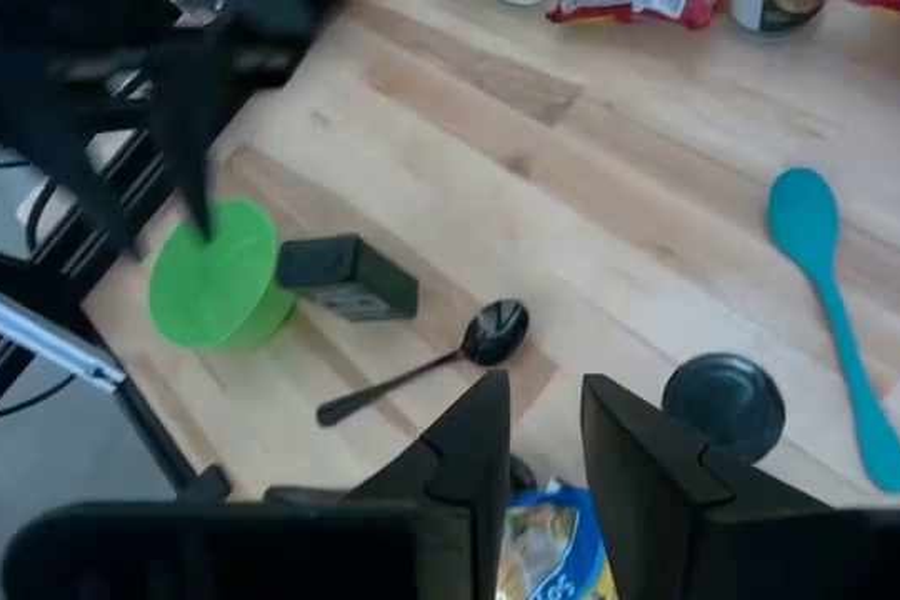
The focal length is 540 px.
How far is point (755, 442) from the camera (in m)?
0.199
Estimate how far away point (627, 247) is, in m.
0.349
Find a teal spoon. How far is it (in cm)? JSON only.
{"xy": [802, 209], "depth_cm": 31.0}
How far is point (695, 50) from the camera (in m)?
0.376
